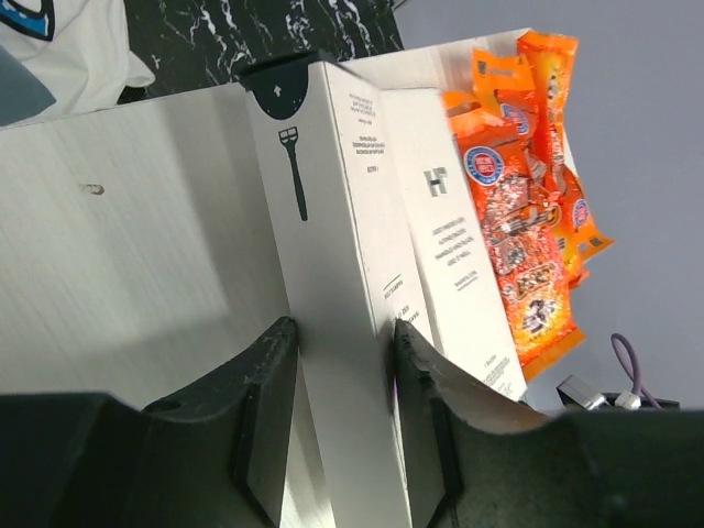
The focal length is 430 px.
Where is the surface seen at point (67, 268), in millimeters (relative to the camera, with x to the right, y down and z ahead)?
(-85, 0, 126)

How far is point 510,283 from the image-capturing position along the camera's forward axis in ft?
0.825

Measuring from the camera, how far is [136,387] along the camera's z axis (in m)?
0.134

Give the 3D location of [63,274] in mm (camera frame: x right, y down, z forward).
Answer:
(-85, 2, 125)

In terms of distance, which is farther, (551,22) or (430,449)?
(551,22)

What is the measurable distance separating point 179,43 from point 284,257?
0.504 meters

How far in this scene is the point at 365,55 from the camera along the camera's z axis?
0.755 metres

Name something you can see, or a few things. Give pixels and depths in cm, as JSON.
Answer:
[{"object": "razor box", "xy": [330, 220], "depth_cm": 12.7}]

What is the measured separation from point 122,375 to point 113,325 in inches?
0.63

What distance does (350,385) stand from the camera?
0.136 m

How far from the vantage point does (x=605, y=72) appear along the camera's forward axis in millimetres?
678

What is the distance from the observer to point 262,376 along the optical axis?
8.8 centimetres

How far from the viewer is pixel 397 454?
0.443 feet

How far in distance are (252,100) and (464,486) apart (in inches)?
4.52

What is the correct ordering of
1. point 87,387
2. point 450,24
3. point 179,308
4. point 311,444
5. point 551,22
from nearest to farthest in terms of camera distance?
point 87,387
point 179,308
point 311,444
point 551,22
point 450,24

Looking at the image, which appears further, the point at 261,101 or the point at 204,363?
the point at 204,363

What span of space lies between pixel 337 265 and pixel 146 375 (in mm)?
71

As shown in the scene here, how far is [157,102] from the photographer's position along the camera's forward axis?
149 millimetres
